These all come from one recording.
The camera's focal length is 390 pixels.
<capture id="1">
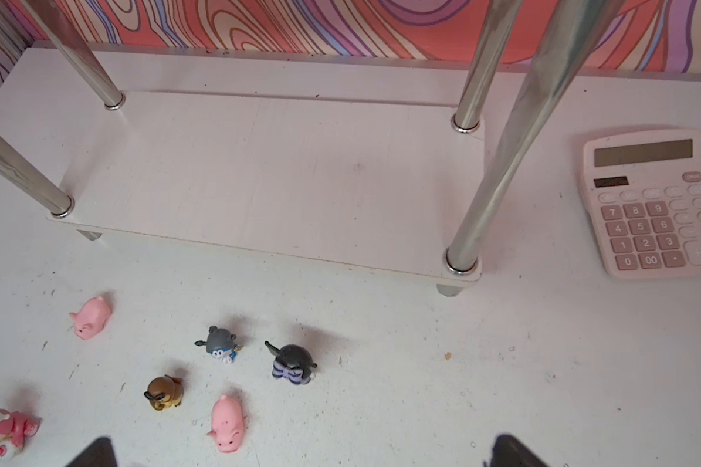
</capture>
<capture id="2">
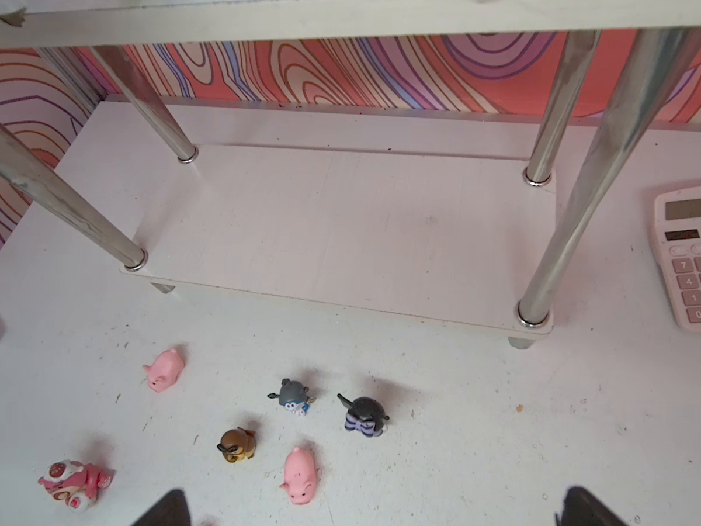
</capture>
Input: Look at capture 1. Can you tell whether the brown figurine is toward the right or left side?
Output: left
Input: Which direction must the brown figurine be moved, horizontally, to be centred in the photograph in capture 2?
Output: right
